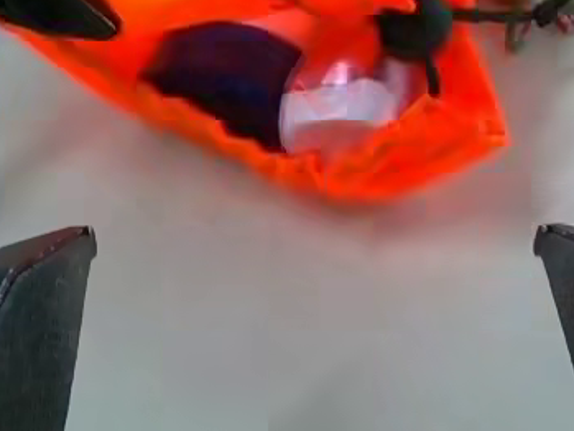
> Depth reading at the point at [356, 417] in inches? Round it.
5
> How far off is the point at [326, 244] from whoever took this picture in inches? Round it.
7
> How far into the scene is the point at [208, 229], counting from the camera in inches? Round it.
7
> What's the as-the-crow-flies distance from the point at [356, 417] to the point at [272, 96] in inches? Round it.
3
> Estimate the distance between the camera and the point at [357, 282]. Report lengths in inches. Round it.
6
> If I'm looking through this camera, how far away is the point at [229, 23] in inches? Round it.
7
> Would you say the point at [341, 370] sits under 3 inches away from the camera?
no
